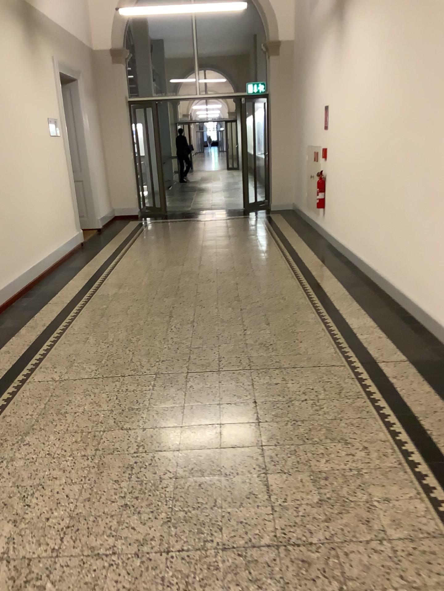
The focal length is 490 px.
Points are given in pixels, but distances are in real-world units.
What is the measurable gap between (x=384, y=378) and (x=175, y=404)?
1.23 meters

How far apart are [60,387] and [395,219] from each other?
2.98 metres

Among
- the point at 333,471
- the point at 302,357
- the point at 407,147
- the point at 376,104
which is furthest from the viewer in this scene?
the point at 376,104

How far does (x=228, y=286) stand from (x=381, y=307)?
1484 mm

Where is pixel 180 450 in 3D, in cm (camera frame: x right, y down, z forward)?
(-20, 75, 235)

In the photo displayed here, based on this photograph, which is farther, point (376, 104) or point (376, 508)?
point (376, 104)

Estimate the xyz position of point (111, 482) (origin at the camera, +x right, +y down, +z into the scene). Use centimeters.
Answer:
(-49, 82, 215)

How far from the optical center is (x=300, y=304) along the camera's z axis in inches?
168

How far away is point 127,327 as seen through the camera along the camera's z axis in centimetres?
393

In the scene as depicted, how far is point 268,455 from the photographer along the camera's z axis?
229 cm

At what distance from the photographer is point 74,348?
11.8 feet

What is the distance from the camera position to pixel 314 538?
5.90 feet

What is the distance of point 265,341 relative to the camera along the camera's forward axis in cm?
356

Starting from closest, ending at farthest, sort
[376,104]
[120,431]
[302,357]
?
[120,431], [302,357], [376,104]

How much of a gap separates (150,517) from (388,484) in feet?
3.22

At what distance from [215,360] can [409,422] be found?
4.26ft

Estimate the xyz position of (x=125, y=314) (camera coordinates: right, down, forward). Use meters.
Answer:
(-0.84, 0.17, 4.23)

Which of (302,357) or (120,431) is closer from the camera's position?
(120,431)

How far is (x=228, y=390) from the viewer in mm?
2887

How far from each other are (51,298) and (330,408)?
316 cm

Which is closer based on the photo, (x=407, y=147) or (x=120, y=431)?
(x=120, y=431)

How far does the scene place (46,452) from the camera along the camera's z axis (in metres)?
2.39

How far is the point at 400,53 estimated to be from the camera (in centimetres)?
392
